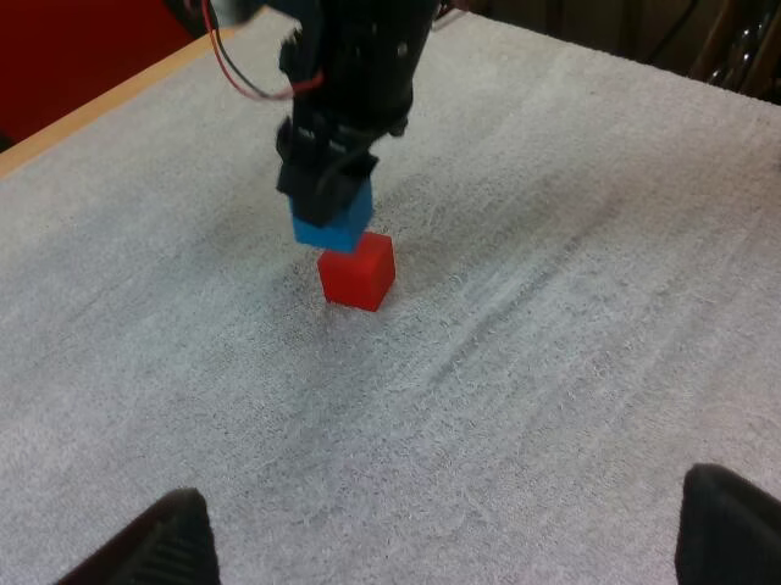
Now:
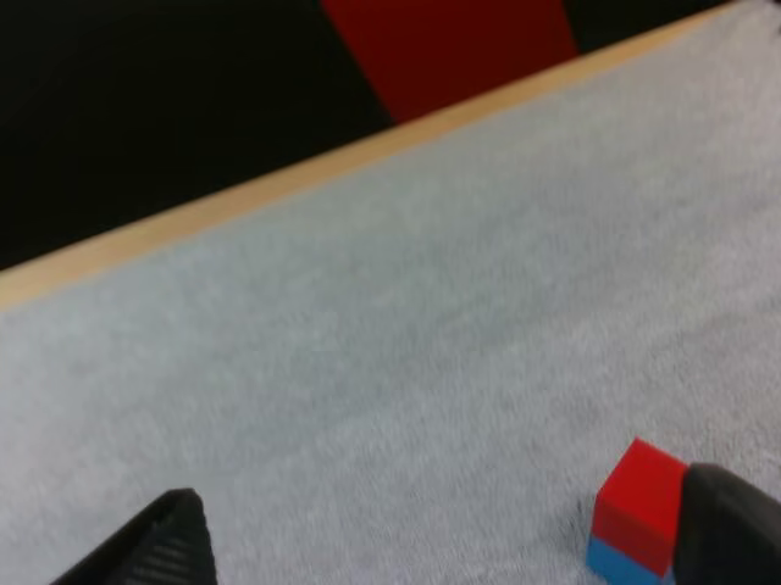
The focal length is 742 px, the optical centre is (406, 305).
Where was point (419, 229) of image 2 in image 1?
[35, 239]
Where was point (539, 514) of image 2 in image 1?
[193, 456]
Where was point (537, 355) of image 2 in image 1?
[171, 320]
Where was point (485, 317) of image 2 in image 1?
[115, 302]
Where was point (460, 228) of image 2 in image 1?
[78, 227]
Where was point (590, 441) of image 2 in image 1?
[230, 378]
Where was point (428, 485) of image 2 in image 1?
[82, 470]
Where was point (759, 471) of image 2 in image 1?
[372, 353]
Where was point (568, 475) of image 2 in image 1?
[214, 414]
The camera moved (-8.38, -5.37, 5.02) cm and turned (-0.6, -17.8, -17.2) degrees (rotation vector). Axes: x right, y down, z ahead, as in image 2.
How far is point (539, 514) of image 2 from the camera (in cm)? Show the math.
Same point in image 1: (193, 456)
Lens distortion: small
With the camera's turn undone = (193, 456) rotated by (0.6, 17.8, 17.2) degrees = (394, 408)
Shift in x = 394 − 539 = -145 px
Pixels from centre = 394 − 406 = -12 px
Depth = (focal length × move right − pixels from centre × move ahead) / shift = (742 × (-8.38) − (-12) × 5.02) / (-145) = (-6217.96 − (-60.24)) / (-145) = -6157.72 / (-145) = 42.5 cm
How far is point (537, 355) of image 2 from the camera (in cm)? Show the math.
Same point in image 1: (171, 320)
Lens distortion: small
With the camera's turn undone = (171, 320) rotated by (0.6, 17.8, 17.2) degrees = (412, 278)
Shift in x = 412 − 537 = -125 px
Pixels from centre = 412 − 406 = 6 px
Depth = (focal length × move right − pixels from centre × move ahead) / shift = (742 × (-8.38) − 6 × 5.02) / (-125) = (-6217.96 − 30.12) / (-125) = -6248.08 / (-125) = 50.0 cm
